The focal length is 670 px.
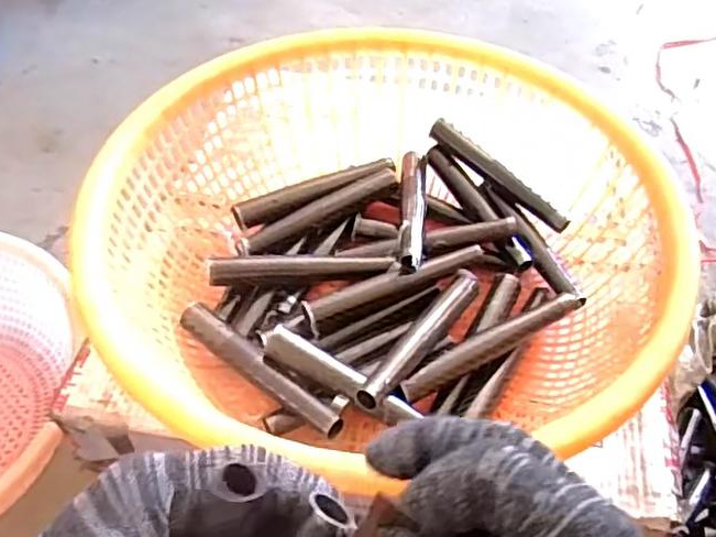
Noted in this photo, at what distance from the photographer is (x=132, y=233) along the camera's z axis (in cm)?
48.5

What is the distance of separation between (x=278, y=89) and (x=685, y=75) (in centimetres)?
97.4

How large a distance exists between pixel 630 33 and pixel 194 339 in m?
1.16

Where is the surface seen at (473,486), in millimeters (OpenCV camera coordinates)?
(36, 68, 206)

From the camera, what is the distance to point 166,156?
0.53 metres

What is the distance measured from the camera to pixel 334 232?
22.45 inches

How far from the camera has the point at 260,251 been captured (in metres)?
0.55

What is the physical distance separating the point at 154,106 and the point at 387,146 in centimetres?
22.1

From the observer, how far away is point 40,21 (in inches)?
53.22

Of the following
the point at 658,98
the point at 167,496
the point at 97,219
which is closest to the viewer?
the point at 167,496

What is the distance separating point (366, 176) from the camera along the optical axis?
0.57 meters

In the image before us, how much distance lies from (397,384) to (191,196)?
0.789 ft

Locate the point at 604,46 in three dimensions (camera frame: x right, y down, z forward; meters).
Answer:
(0.481, -0.433, 1.284)

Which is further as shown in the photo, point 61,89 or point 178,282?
point 61,89

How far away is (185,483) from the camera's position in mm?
238

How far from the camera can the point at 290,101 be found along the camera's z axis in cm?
59.6

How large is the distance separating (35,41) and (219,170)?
92.8 centimetres

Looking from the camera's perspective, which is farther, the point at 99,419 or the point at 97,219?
the point at 99,419

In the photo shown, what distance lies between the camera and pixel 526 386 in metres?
0.50

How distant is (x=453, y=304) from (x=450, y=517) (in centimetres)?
28.9

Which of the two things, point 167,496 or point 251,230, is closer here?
point 167,496

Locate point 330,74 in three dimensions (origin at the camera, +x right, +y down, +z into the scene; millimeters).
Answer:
(-24, -171, 592)

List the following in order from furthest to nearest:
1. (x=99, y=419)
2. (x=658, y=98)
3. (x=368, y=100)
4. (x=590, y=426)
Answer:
(x=658, y=98), (x=368, y=100), (x=99, y=419), (x=590, y=426)
